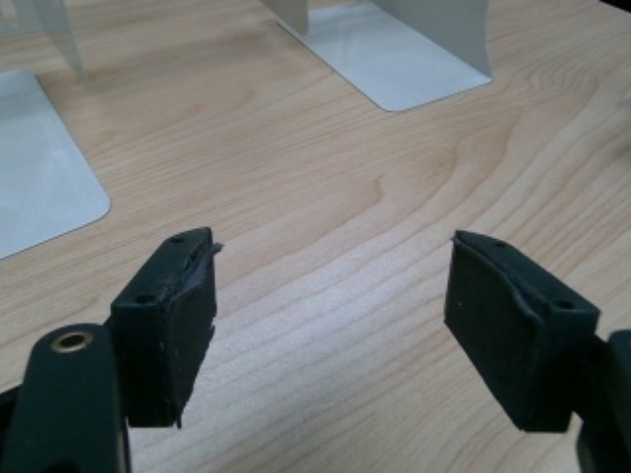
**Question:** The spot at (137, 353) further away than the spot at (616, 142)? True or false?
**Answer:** False

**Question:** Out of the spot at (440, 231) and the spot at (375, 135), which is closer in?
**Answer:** The spot at (440, 231)

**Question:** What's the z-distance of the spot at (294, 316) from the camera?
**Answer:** 15.5 centimetres

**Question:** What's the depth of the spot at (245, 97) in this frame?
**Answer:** 24.3 centimetres

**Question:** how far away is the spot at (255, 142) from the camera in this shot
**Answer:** 21.6 centimetres

